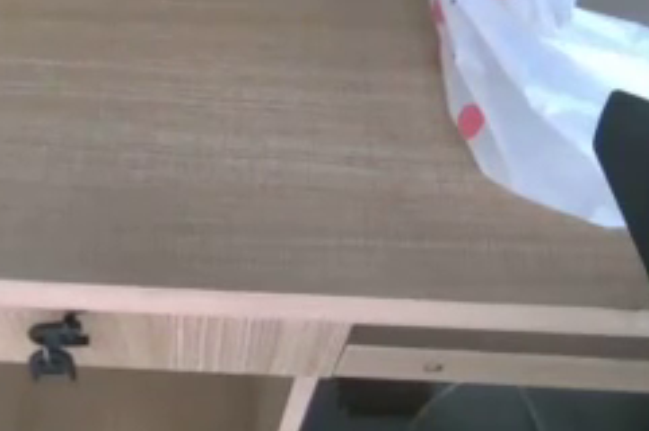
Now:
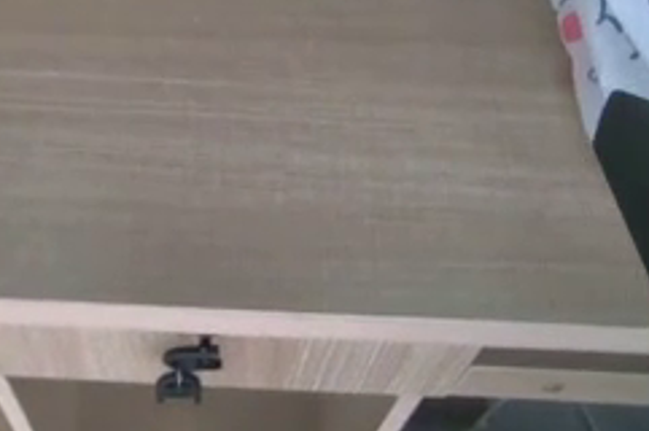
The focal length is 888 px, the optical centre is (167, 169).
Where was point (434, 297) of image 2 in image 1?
[285, 271]
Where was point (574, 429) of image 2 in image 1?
[516, 419]
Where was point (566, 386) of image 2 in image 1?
[447, 365]
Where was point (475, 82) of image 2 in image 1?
[347, 62]
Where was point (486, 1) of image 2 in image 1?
out of view
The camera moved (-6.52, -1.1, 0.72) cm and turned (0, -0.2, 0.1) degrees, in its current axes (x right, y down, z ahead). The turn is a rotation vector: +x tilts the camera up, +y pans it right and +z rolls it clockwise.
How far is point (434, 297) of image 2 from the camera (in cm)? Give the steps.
In image 1: (285, 271)
Lens distortion: small
With the camera's turn undone = (285, 271) rotated by (0, 0.2, -0.1) degrees = (288, 271)
Parallax in x = 288 - 434 = -146 px
Pixels from centre = 288 - 167 = 121 px
Depth = (focal length × move right - pixels from centre × move ahead) / parallax = (888 × (-6.52) - 121 × 0.72) / (-146) = (-5789.76 - 87.12) / (-146) = -5876.88 / (-146) = 40.3 cm
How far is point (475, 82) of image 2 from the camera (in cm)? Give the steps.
In image 1: (347, 62)
Lens distortion: small
With the camera's turn undone = (347, 62) rotated by (0, 0.2, -0.1) degrees = (350, 62)
Parallax in x = 350 - 475 = -125 px
Pixels from centre = 350 - 167 = 183 px
Depth = (focal length × move right - pixels from centre × move ahead) / parallax = (888 × (-6.52) - 183 × 0.72) / (-125) = (-5789.76 - 131.76) / (-125) = -5921.52 / (-125) = 47.4 cm
